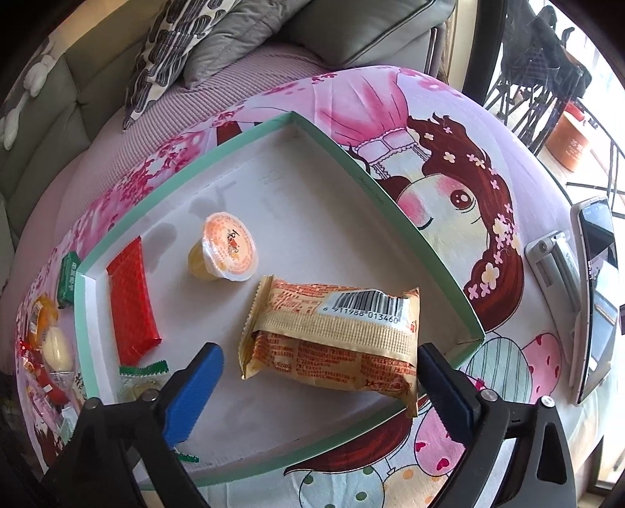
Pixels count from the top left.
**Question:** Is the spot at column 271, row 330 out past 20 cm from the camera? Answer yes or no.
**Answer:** No

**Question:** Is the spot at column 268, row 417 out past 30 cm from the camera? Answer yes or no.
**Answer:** No

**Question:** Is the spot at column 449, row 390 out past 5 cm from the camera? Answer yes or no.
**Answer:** Yes

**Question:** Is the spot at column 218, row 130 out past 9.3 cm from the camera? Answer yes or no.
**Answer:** Yes

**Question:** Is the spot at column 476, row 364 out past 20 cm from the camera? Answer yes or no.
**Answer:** No

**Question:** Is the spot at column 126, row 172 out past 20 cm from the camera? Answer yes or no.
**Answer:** Yes

